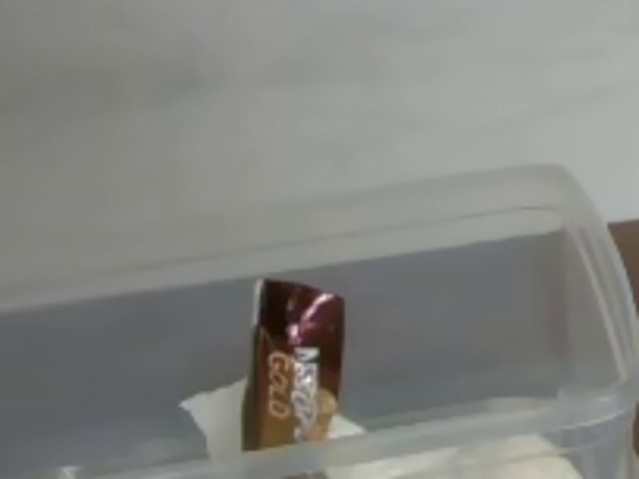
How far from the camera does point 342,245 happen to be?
446 mm

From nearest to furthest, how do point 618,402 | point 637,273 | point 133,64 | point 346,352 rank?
point 618,402 < point 346,352 < point 637,273 < point 133,64

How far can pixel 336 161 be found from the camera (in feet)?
2.03

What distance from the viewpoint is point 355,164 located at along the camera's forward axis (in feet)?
2.03

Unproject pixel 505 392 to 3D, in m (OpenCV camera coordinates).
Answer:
(0.083, 0.068, 0.448)

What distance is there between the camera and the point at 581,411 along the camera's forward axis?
0.25 metres

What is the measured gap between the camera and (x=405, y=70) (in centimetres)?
59.4

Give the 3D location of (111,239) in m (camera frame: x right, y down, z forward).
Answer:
(-0.120, 0.002, 0.659)

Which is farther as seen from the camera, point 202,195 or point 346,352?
point 202,195

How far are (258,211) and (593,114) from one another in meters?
0.21

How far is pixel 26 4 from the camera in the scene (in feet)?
2.00

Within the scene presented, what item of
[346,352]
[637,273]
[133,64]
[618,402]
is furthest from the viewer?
[133,64]

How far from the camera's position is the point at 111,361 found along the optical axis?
1.553 ft

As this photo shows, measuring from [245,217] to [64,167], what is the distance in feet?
0.34

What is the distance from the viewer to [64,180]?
2.124ft

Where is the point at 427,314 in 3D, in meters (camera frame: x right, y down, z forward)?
(0.047, 0.033, 0.445)

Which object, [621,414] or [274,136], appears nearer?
[621,414]

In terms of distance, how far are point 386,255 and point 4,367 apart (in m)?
0.17

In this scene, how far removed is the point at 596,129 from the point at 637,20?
0.217 ft

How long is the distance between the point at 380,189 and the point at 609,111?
14.2cm

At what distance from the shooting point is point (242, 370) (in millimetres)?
469

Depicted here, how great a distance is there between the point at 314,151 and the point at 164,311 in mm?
189

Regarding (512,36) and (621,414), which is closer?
(621,414)
